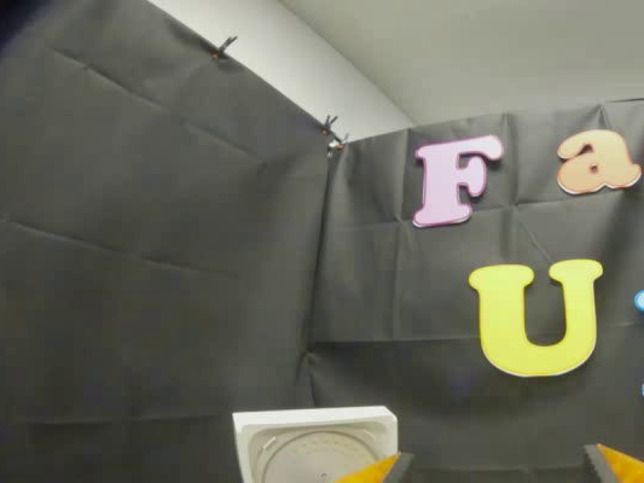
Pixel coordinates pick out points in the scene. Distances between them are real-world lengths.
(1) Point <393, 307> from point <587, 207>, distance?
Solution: 65 cm
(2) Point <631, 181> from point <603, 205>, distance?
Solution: 13 cm
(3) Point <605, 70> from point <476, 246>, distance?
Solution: 221 cm
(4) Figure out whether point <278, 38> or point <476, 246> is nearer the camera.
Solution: point <476, 246>
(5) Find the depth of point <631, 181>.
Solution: 80 cm
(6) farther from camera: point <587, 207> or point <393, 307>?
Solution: point <393, 307>
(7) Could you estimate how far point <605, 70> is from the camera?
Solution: 193 cm
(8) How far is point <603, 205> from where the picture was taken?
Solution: 83 cm
